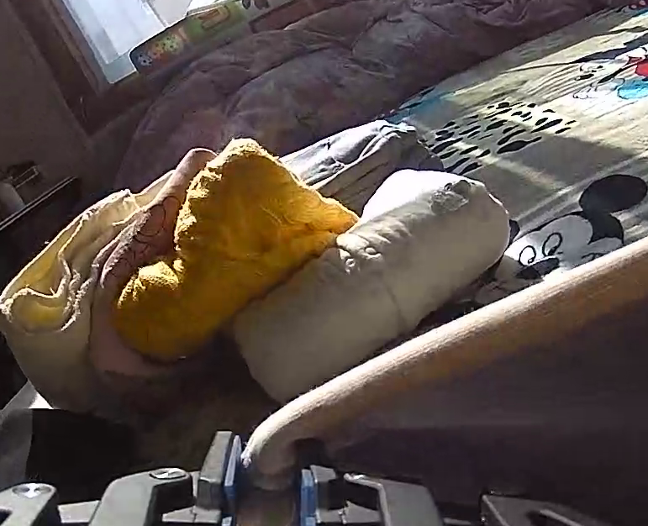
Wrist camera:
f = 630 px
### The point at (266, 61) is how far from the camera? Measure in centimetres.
~148.3 centimetres

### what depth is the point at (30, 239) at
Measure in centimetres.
~164.9 centimetres

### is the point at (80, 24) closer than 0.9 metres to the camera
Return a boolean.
false

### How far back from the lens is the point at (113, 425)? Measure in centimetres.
~41.6 centimetres

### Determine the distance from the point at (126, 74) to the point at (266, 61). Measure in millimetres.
~463 millimetres

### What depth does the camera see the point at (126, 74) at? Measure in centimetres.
~167.5 centimetres

